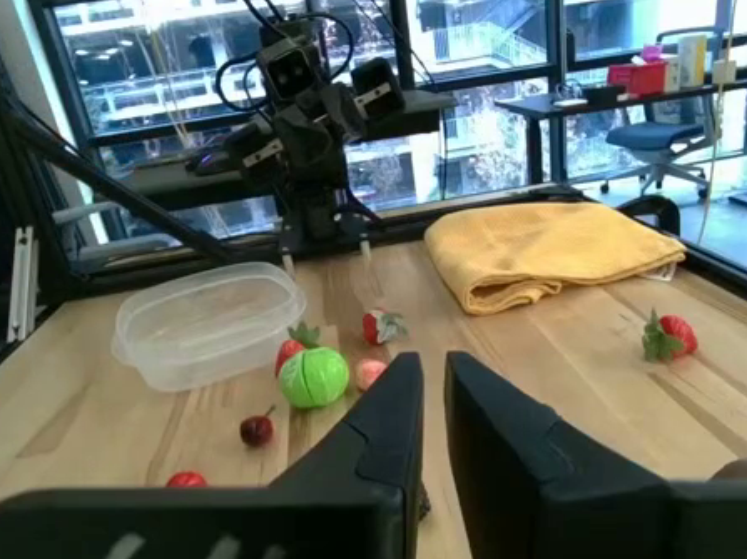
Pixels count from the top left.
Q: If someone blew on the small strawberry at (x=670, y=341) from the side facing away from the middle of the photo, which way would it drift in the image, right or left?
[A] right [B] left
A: [B]
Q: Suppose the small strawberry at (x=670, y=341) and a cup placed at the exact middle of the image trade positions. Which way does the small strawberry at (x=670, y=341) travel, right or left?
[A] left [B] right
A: [A]
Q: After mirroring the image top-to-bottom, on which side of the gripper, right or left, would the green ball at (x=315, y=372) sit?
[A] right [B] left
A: [B]
